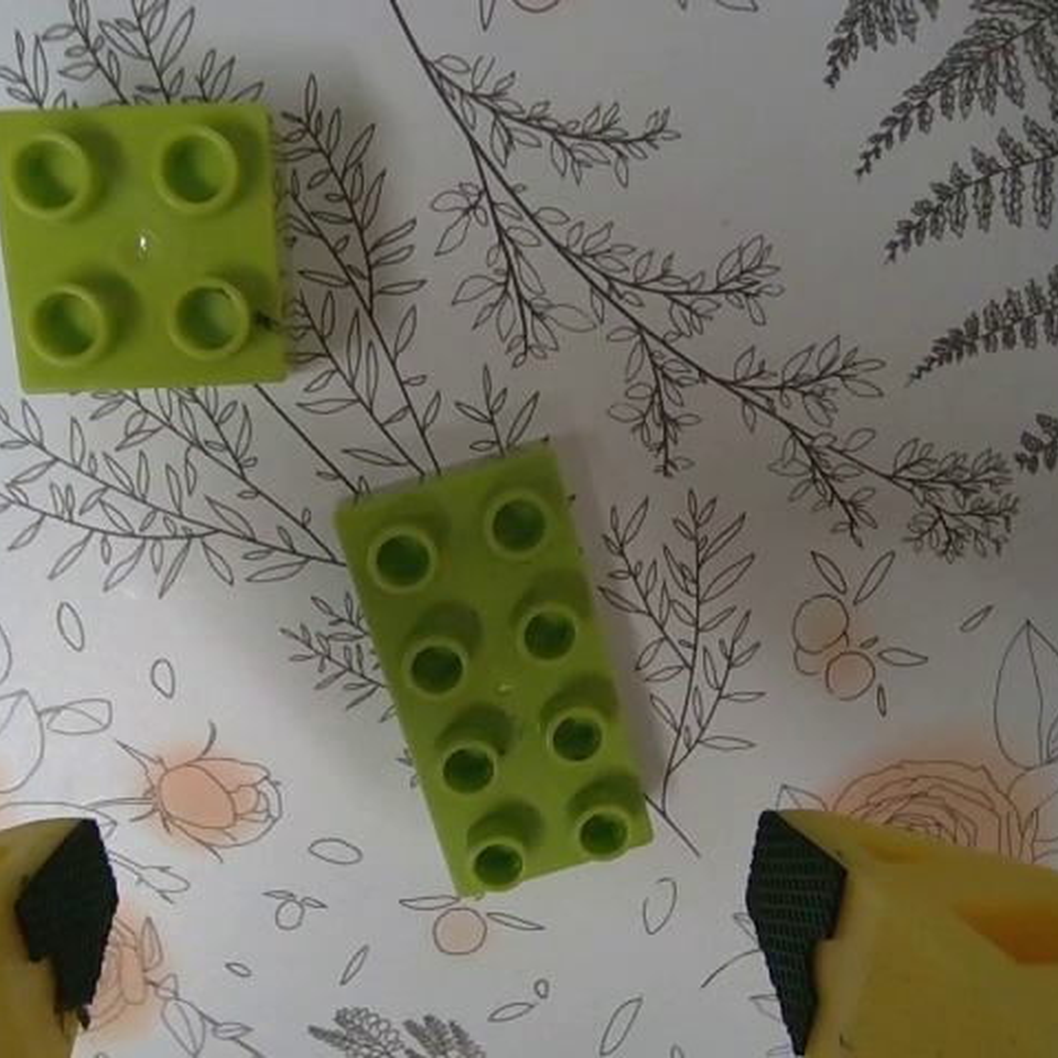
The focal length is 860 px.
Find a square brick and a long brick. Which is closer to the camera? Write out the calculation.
Square brick: at (137, 247), depth ~ 9.8 cm
Long brick: at (494, 666), depth ~ 12.1 cm
Comparison: 9.8 < 12.1
Closer: square brick
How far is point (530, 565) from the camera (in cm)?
11.8
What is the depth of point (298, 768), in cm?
13.5
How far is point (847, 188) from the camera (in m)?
0.120
